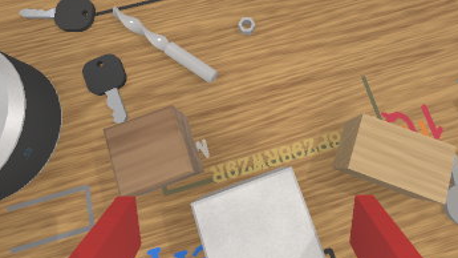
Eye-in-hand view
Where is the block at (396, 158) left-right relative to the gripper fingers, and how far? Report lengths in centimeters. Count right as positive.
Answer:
7.4
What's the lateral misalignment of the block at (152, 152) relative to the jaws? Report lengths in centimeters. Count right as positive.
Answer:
-4.3
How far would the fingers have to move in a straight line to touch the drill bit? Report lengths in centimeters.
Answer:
10.7
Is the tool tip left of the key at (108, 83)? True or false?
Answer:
false
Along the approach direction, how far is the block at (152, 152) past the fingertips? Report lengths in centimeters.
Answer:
1.5
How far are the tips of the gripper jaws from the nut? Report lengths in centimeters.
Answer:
11.8
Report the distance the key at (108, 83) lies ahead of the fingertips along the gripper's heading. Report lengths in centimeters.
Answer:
6.3
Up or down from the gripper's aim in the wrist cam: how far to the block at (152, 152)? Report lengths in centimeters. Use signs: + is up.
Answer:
2.4
